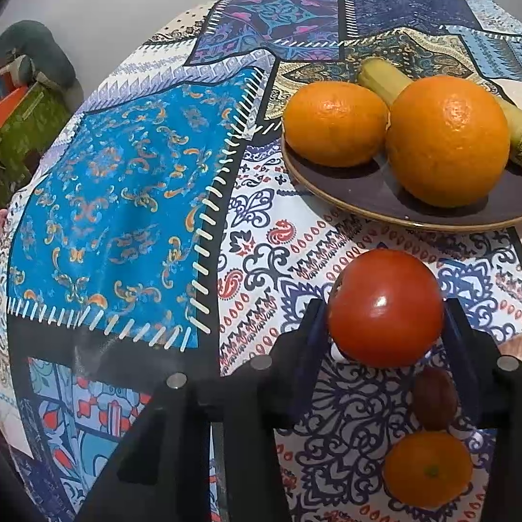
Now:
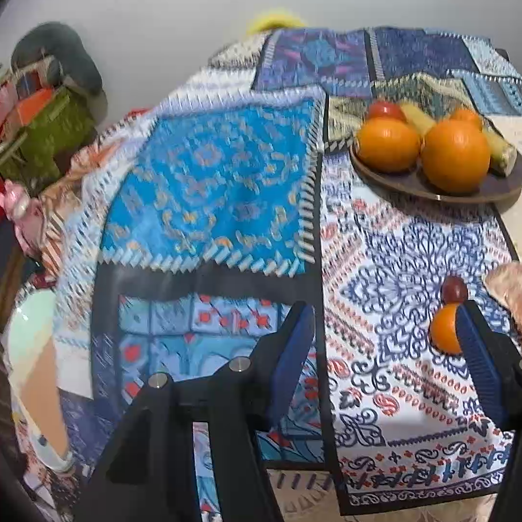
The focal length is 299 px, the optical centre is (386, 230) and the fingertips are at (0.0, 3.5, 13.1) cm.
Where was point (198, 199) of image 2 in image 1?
[86, 229]
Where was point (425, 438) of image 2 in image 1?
out of view
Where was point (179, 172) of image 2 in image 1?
[71, 192]
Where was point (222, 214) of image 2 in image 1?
[101, 253]
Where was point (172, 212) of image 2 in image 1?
[60, 250]
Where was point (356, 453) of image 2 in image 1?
out of view
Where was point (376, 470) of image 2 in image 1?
out of view
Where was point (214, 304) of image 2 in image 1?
[93, 391]
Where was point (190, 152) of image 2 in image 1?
[88, 160]
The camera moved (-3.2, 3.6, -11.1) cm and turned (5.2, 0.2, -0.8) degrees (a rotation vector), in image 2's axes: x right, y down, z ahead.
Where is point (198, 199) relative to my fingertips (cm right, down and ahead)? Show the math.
In image 1: (86, 229)
Lens distortion: too large to triangulate
Depth ≈ 23.2 cm
Right of the camera ≈ -17.2 cm
Down from the camera ≈ -2.8 cm
From the fingertips = (right, down, depth) − fingertips = (-17.2, -2.8, 23.2) − (0.0, 3.5, 13.1) = (-17.2, -6.3, 10.1) cm
Is that point where the fingertips would close? no
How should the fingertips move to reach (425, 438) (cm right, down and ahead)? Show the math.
In image 1: out of view, so can't triangulate
Depth ≈ 14.7 cm
Right of the camera ≈ 2.3 cm
Down from the camera ≈ 12.6 cm
From the fingertips = (right, down, depth) − fingertips = (2.3, 12.6, 14.7) − (0.0, 3.5, 13.1) = (2.3, 9.1, 1.6) cm
Is that point where the fingertips would close? no
